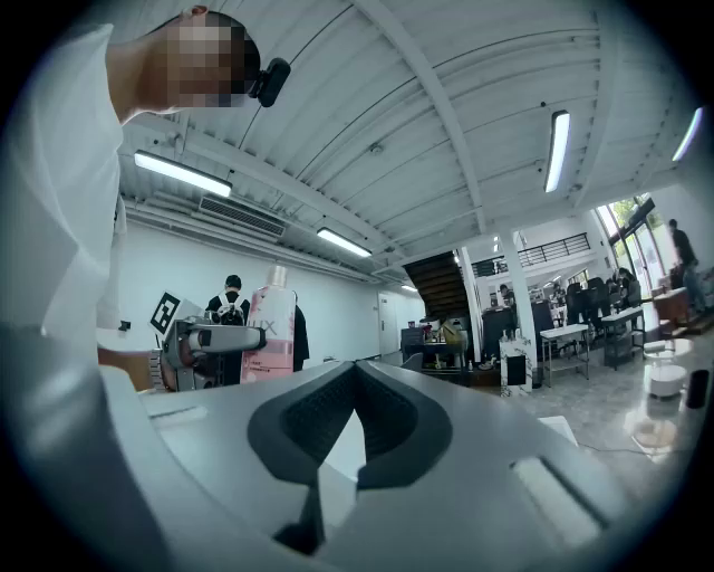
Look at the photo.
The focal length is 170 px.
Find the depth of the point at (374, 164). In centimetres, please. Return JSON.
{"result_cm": 168.3}
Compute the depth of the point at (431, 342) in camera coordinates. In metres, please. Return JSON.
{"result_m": 3.023}
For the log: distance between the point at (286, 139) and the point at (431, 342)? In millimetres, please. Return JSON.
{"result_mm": 3792}
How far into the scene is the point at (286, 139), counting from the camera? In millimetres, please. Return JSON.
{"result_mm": 1297}
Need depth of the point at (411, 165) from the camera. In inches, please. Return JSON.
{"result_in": 66.6}
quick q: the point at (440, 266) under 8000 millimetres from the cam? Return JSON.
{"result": true}
